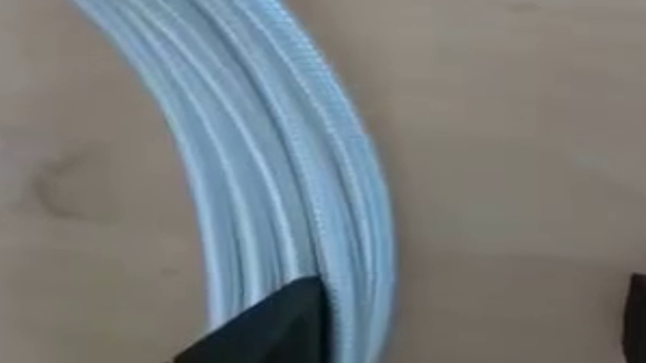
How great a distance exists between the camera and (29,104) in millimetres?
121

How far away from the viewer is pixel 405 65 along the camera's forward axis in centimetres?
11.0

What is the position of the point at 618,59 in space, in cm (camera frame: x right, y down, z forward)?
(4.5, -1.9, 10.2)

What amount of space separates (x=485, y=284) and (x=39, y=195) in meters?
0.075

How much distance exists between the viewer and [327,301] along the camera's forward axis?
10.7cm

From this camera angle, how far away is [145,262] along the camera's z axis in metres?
0.119

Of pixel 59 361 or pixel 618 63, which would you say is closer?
pixel 618 63

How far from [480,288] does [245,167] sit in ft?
0.138

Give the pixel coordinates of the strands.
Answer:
(355, 256)

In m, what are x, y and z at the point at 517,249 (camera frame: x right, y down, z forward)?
(0.031, 0.011, 0.108)

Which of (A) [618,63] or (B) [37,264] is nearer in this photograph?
(A) [618,63]

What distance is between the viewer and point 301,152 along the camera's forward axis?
107mm

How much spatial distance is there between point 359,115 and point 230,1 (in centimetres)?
2.6

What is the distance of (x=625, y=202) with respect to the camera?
10.3 cm

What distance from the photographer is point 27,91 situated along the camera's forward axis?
12.1 centimetres

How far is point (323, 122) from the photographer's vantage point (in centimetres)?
10.6

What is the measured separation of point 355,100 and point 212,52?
23 mm
